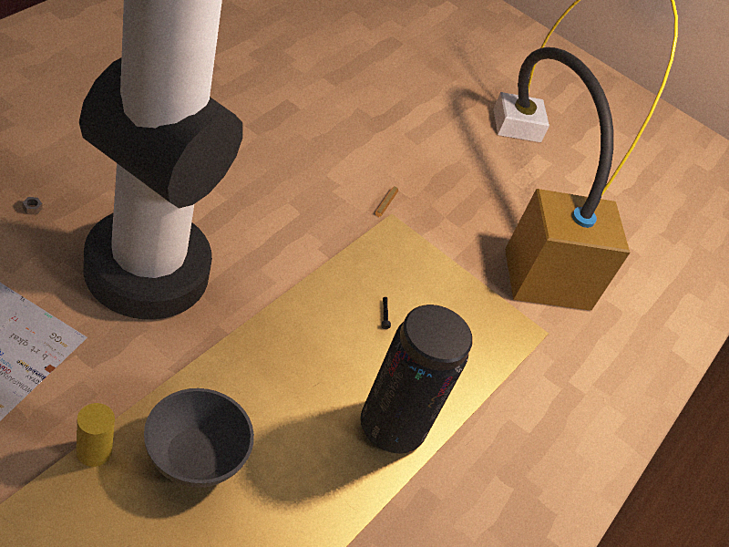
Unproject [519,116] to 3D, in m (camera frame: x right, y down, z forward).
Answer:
(0.193, -0.195, 1.193)

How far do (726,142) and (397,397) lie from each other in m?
0.755

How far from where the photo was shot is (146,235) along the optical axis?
0.845m

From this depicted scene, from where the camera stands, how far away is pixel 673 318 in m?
1.071

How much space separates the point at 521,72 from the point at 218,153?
0.482 metres

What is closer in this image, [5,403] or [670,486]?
[5,403]

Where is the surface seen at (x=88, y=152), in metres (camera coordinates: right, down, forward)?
(-0.293, -0.128, 1.021)

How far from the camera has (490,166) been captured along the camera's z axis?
3.828 feet

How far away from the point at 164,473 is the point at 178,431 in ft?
0.202

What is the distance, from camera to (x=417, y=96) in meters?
1.223

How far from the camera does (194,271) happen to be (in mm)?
906

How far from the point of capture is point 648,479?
2.010 meters

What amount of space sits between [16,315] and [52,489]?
17.9 centimetres

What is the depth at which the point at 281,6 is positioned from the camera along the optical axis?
127.8 cm

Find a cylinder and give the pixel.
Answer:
[95,434]

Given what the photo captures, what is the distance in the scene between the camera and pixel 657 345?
3.402ft

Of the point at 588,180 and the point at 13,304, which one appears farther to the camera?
the point at 588,180

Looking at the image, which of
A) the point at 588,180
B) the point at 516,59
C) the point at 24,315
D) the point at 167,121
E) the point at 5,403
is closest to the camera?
the point at 167,121
